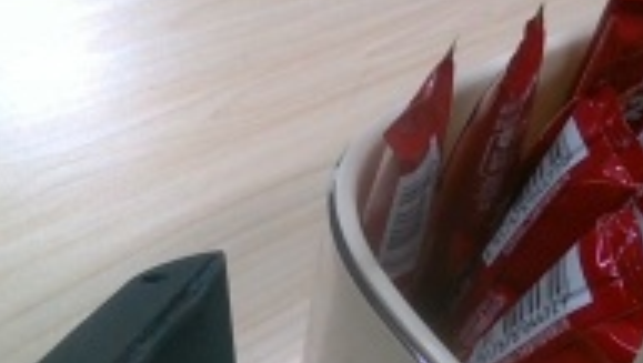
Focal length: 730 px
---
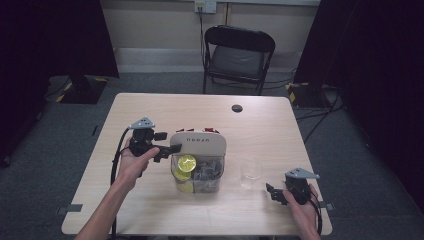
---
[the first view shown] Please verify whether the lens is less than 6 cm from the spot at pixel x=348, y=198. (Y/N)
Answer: N.
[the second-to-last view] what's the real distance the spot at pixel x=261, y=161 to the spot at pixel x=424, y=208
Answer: ~20.5 cm.
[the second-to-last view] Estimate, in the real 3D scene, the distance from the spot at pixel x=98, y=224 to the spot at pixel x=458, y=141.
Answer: ~18.4 cm.
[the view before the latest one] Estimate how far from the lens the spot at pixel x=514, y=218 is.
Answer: ~14.1 cm.
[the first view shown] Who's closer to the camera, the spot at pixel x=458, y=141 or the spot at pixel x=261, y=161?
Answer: The spot at pixel x=458, y=141.
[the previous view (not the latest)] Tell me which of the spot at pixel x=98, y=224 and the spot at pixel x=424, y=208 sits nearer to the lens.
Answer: The spot at pixel x=424, y=208.
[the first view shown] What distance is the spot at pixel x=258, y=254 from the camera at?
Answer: ~29.0 cm.
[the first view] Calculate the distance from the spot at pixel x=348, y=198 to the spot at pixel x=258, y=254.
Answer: ~16.7 cm.
